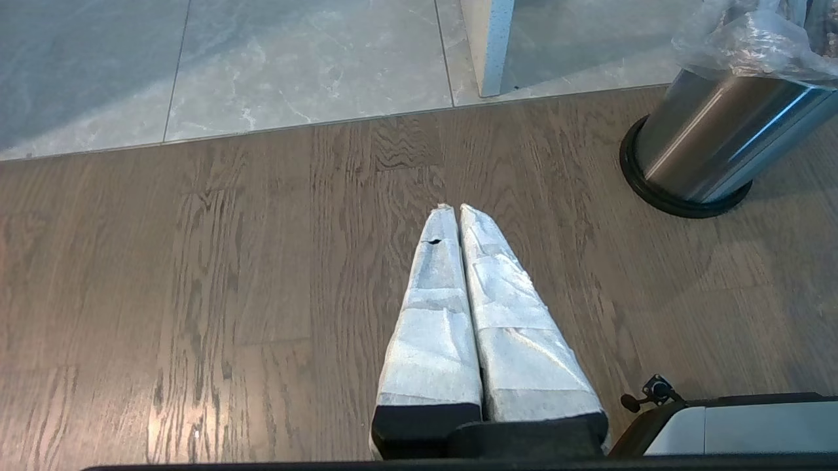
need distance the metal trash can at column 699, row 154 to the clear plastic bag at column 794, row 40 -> 7.7 inches
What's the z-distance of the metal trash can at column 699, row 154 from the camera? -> 25.6 inches
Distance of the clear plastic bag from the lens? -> 18.7 inches
